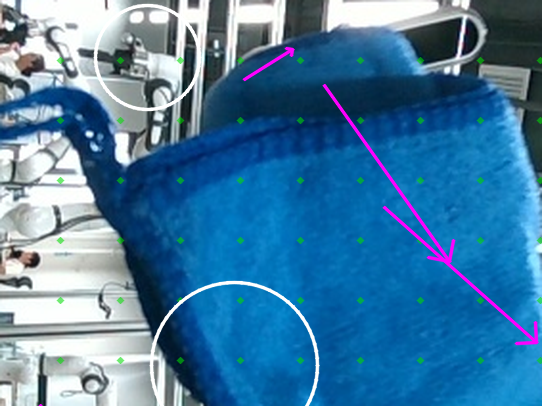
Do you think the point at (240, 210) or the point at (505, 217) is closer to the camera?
the point at (240, 210)
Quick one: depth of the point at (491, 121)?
167 millimetres
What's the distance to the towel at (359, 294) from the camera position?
158 millimetres
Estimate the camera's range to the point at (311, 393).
154 millimetres
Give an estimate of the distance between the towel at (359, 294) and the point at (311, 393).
23 millimetres
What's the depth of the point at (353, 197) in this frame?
154 millimetres
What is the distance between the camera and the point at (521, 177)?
174 millimetres
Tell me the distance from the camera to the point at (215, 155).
138 millimetres
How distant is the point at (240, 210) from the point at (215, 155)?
11 millimetres
